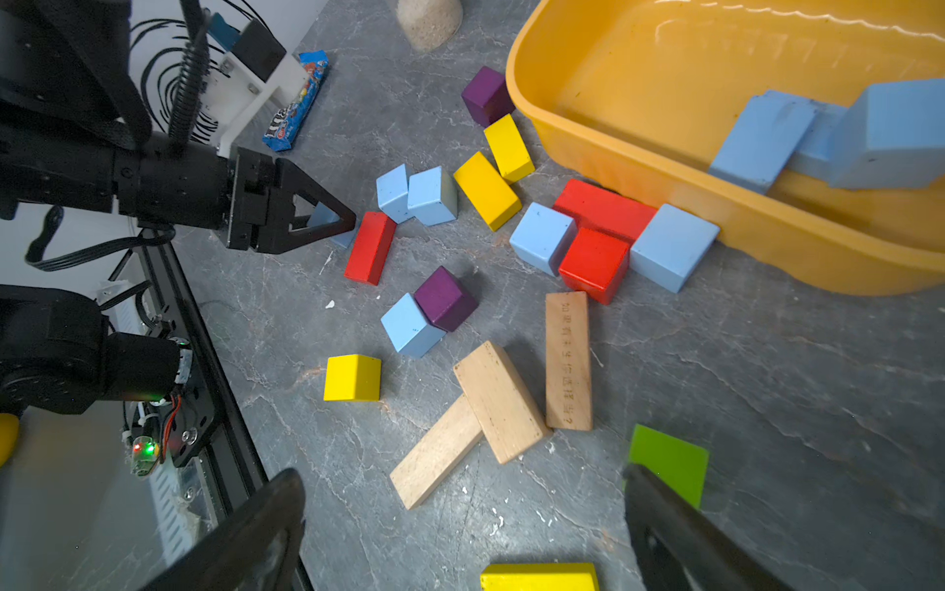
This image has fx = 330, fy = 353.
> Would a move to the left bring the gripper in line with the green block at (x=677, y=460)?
No.
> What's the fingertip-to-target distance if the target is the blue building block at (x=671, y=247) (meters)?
The gap is 0.152 meters.
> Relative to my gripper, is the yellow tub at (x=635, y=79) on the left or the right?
I'd say right.
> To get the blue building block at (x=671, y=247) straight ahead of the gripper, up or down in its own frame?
The gripper should go up.
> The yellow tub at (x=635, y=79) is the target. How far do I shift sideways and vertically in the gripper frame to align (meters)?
The gripper should go 0.121 meters right and 0.110 meters up.
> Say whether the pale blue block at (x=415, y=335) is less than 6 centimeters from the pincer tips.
No.
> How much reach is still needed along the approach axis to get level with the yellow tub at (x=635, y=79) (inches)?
8.3 inches more.
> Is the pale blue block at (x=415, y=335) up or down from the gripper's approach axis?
The gripper should go down.
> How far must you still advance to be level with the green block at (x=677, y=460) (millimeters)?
Still 39 millimeters.
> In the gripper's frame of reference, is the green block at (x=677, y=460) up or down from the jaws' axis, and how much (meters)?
Move 0.041 meters down.
